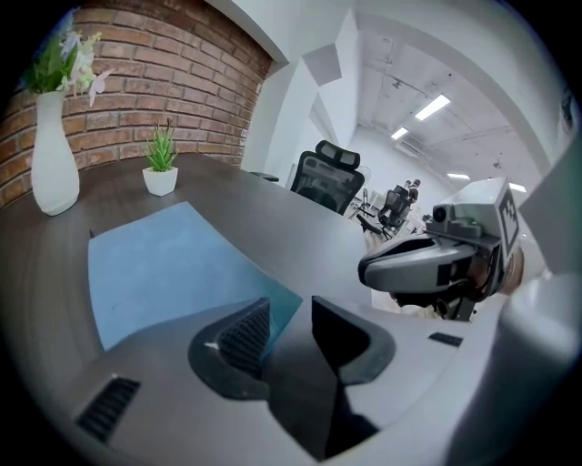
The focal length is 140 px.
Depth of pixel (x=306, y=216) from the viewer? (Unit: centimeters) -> 34.6cm.
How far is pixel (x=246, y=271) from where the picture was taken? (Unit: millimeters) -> 149mm.
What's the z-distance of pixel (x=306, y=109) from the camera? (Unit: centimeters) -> 86.9cm.
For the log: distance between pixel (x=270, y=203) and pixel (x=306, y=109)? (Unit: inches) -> 41.6in.
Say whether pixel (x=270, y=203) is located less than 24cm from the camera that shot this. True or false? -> False.
